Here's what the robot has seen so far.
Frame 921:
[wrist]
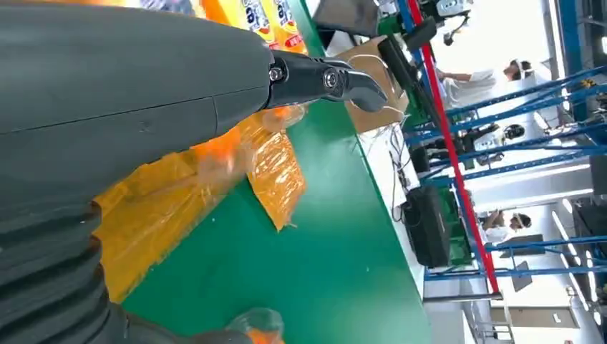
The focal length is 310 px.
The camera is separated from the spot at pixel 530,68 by two hundred seventy-seven centimetres.
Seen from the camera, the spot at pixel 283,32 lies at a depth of forty-six centimetres.
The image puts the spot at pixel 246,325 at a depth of thirty-six centimetres.
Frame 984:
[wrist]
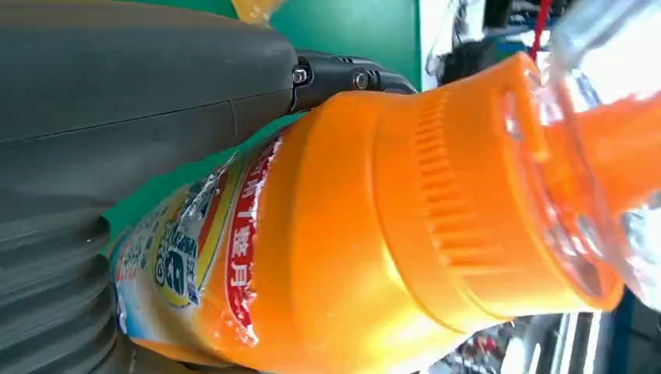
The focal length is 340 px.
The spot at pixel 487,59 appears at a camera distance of ninety-four centimetres.
